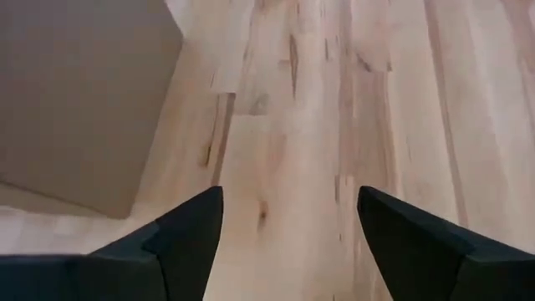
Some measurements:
Q: How far is the box at (84, 92) from the fingertips, broken down into sideways, up-down and forward-back?
A: Shift 153 millimeters left, 30 millimeters up and 113 millimeters forward.
